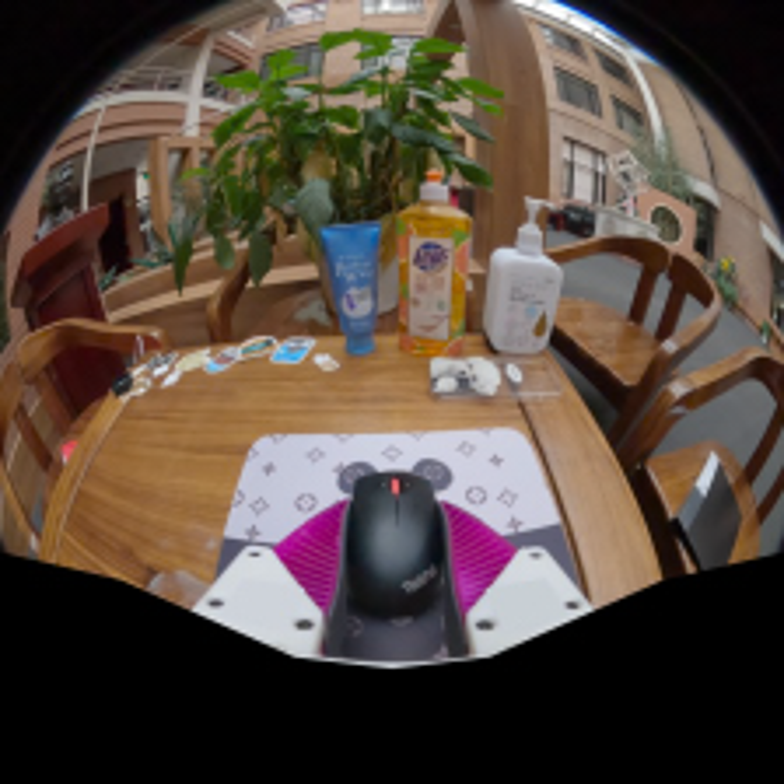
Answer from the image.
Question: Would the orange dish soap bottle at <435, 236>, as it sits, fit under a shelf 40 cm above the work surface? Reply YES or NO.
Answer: YES

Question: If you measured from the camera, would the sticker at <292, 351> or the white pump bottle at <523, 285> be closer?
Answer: white pump bottle

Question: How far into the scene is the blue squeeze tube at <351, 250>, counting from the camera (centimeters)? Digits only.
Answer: 30.8

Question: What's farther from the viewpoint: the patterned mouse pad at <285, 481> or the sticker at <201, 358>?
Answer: sticker

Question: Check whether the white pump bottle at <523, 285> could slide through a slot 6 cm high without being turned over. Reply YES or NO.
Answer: NO

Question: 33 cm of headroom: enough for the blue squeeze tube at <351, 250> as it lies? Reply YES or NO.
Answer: YES

